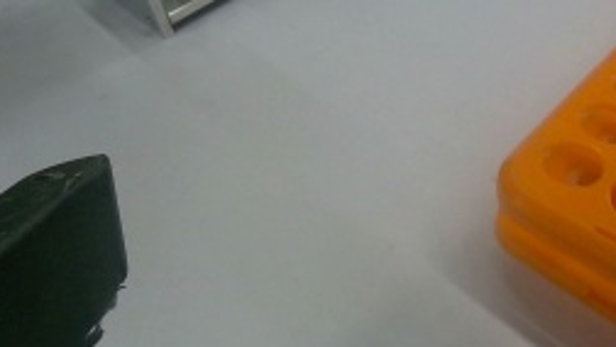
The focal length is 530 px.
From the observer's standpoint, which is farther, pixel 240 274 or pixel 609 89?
pixel 240 274

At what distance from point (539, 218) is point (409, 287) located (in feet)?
0.194

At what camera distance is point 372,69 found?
277mm

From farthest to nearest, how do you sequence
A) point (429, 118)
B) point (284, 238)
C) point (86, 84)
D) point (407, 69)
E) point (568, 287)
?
point (86, 84)
point (407, 69)
point (429, 118)
point (284, 238)
point (568, 287)

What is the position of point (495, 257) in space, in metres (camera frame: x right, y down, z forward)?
(0.070, 0.032, 0.195)

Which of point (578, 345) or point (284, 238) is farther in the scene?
point (284, 238)

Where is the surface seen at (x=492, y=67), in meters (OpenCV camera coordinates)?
(0.094, -0.054, 0.263)

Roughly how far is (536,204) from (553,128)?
1.23 inches

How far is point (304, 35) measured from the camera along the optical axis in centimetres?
30.7

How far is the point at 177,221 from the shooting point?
0.771 ft

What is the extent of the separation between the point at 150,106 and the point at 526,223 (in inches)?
8.13

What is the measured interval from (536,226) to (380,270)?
65 mm

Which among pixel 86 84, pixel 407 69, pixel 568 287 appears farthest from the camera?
pixel 86 84

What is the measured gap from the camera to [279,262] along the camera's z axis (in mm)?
212

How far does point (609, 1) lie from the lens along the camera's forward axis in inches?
11.05

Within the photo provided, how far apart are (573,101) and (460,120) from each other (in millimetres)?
72

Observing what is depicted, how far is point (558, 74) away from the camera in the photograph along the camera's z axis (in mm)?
251

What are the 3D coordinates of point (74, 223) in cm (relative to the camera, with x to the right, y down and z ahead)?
(-3.2, 0.7, 7.6)

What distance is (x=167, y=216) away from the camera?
238 mm

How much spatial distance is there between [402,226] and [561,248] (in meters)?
0.070

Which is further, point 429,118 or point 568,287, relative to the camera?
point 429,118

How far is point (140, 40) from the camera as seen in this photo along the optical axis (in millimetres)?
331

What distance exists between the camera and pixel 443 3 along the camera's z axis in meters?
0.305
